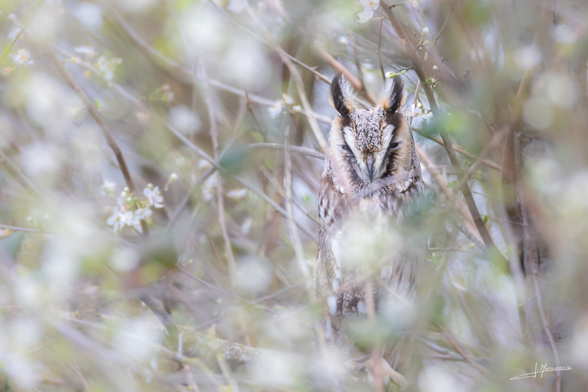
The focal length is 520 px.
The depth at the owl's body seen at <368, 210> is 0.58 meters.
Along the camera's viewing axis, the point at <553, 194> is 0.52 meters out.
The depth at the point at <583, 90> is 0.53 meters.
The direct distance between the point at <553, 194> and the owl's body seen at <368, 210> works out to 0.19 meters.
The point at <534, 270> is at a depth of 0.53 meters.
Going straight from the point at <583, 90> to the point at <534, 270> covers 0.19 meters.
Judging by eye, the point at <558, 171> is 0.52 meters from the camera.
